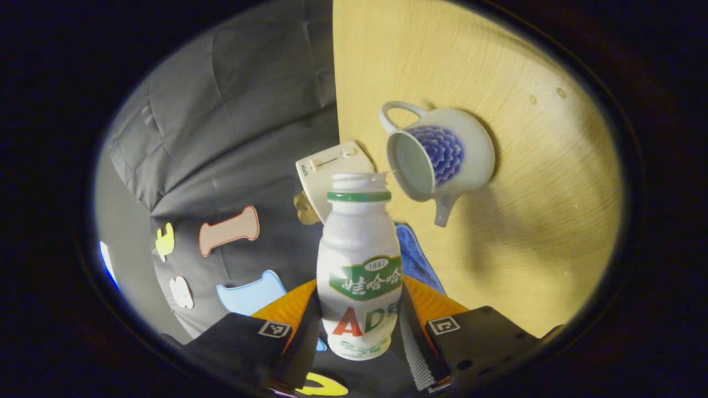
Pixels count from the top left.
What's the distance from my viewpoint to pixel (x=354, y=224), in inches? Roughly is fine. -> 4 in
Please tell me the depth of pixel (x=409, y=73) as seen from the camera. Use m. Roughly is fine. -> 0.14 m
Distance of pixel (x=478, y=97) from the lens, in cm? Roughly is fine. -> 9 cm
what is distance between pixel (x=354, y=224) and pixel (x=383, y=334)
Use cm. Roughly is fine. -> 11 cm
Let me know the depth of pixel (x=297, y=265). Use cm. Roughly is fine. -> 48 cm
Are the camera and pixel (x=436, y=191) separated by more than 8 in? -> No
